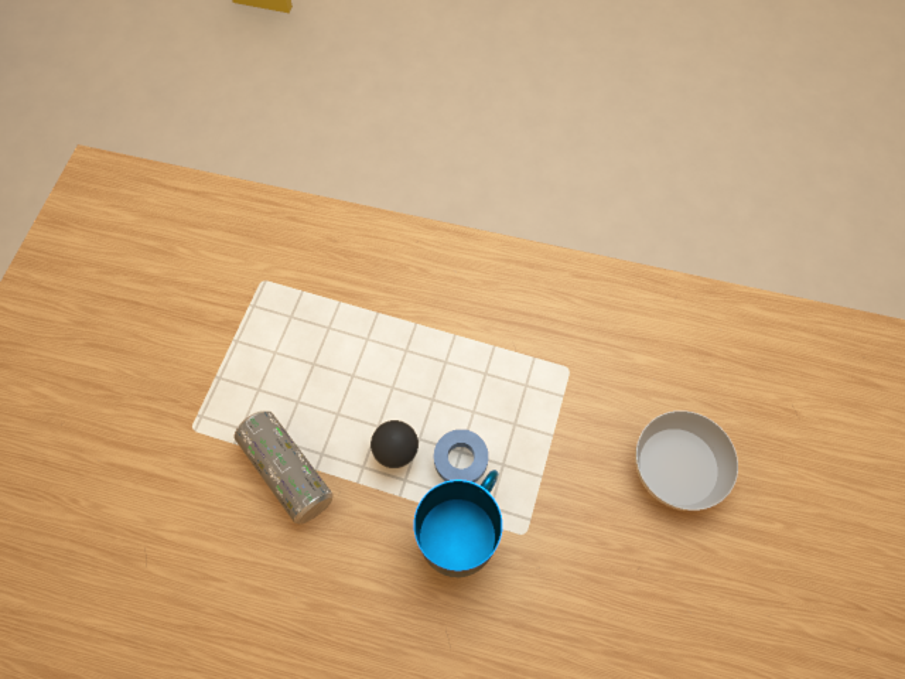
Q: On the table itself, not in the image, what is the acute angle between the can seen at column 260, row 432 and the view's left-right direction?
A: approximately 51 deg
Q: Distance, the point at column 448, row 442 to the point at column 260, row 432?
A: approximately 220 millimeters
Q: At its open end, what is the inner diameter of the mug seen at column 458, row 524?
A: approximately 91 millimeters
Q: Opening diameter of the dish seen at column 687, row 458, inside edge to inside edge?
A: approximately 116 millimeters
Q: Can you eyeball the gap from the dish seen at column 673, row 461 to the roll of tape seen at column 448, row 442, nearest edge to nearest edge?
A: approximately 172 millimeters
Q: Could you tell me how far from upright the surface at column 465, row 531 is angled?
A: approximately 90 deg
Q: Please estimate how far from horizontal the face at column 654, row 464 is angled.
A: approximately 0 deg
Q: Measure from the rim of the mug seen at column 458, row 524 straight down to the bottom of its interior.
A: approximately 84 millimeters
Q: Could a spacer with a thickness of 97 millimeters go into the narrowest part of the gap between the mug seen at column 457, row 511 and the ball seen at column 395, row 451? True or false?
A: false
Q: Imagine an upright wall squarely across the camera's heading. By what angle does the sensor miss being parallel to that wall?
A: approximately 66 deg
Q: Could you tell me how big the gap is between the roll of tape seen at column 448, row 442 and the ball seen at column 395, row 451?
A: approximately 19 millimeters
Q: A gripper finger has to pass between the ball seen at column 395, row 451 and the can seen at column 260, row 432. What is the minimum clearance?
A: approximately 62 millimeters
